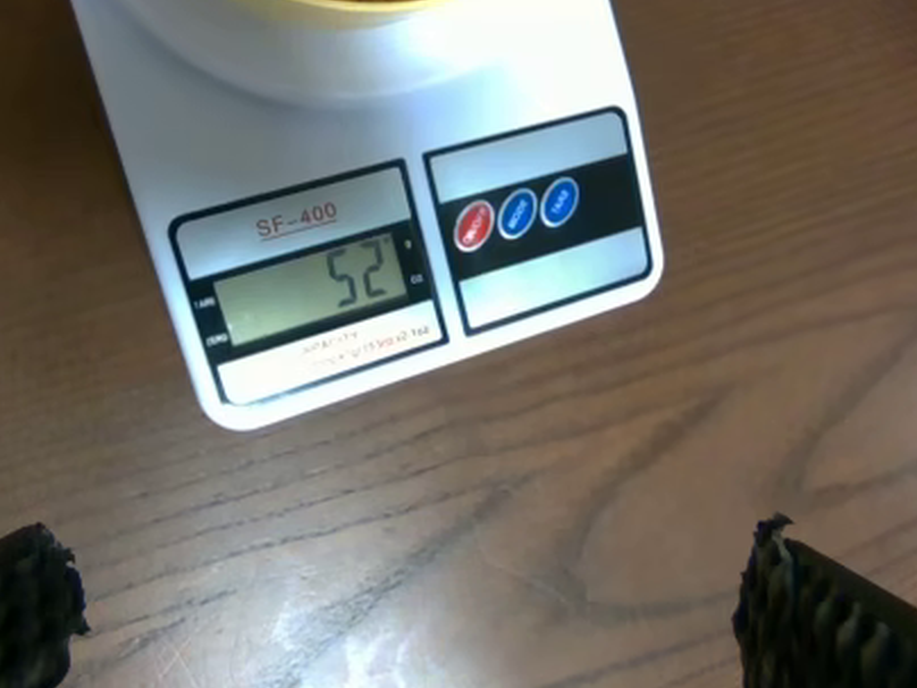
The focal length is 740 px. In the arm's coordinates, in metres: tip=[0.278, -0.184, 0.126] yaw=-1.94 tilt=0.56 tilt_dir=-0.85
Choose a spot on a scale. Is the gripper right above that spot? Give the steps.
Scale: pixel (391, 175)
Spot straight below the gripper: (289, 445)
Error right in the picture ≈ 0.025 m
Error up in the picture ≈ 0.079 m
Picture right, in the arm's axes = (cos(yaw), sin(yaw)) = (cos(-1.94), sin(-1.94)) = (-0.361, -0.933)
Picture up, in the arm's axes = (-sin(yaw), cos(yaw)) = (0.933, -0.361)
Move = error right · picture right + error up · picture up = 0.025 · (-0.361, -0.933) + 0.079 · (0.933, -0.361) = (0.065, -0.052) m
Target = tip + move = (0.278, -0.184) + (0.065, -0.052) = (0.343, -0.236) m
Distance to move = √(0.065² + (-0.052)²) = 0.083 m
Lined up (within 0.02 m)? 0.083 ≥ 0.02, so no
